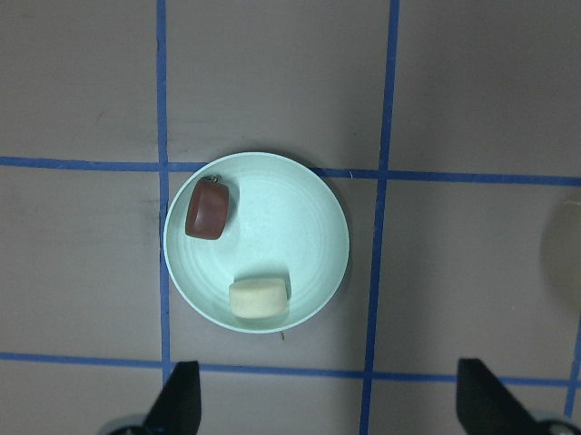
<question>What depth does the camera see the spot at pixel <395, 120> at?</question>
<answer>About 45.2 centimetres.</answer>
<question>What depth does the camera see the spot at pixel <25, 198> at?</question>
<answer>About 47.9 centimetres.</answer>
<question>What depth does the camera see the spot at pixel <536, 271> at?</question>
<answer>About 47.4 centimetres.</answer>
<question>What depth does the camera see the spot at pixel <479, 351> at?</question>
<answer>About 49.1 centimetres.</answer>
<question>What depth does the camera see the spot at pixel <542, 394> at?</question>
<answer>About 49.8 centimetres.</answer>
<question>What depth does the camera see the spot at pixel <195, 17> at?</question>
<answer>About 44.2 centimetres.</answer>
